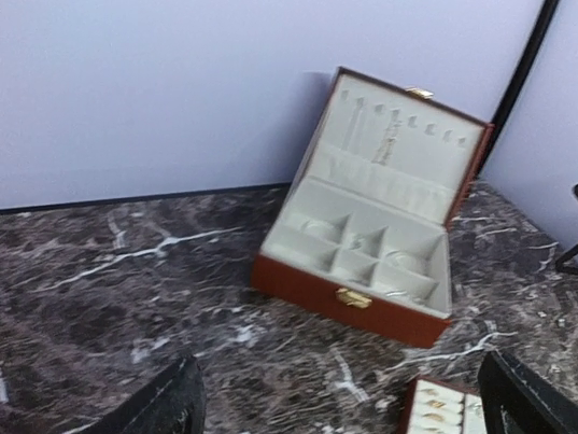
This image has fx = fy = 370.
longest side of the box lid at x=391, y=145: 23.5 centimetres.
the box lid at x=391, y=145 width estimate: 16.4 centimetres.
the box lid at x=391, y=145 → the jewelry box at x=391, y=282 length: 19.1 centimetres.
the jewelry box at x=391, y=282 depth estimate: 47.2 centimetres.
